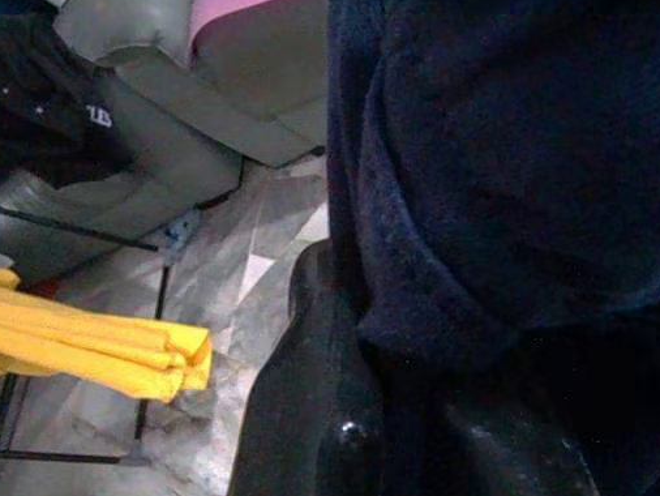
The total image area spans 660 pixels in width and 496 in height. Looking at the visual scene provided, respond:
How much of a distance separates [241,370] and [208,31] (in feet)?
2.156

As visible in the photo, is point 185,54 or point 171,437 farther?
point 171,437

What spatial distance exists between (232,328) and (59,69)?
2.002 ft

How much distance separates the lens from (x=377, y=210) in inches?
2.36

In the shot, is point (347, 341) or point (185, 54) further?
point (185, 54)

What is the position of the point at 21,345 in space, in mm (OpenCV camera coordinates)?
(-420, 133, 737)

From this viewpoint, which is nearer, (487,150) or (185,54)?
(487,150)

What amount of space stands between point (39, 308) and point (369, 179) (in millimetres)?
840

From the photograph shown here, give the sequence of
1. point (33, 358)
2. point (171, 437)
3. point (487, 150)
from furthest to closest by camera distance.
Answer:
point (171, 437) → point (33, 358) → point (487, 150)

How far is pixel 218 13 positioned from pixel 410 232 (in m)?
0.896

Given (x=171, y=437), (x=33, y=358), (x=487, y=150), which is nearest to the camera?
(x=487, y=150)

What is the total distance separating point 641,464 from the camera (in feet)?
0.282

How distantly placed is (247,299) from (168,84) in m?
0.480

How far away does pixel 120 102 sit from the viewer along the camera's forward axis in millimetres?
1067

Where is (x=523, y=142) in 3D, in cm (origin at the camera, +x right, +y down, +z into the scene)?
(1.9, -1.0, 5.2)

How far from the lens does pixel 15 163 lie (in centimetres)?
85.7

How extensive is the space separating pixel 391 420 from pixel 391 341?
1.1 cm

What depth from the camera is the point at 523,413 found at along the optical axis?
6.0cm

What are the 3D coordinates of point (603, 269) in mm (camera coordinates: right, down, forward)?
(28, 2, 53)

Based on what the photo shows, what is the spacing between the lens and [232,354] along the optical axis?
1.158m

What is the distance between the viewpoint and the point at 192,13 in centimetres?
90.2

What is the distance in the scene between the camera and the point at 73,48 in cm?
96.0

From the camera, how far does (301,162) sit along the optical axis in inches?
50.00
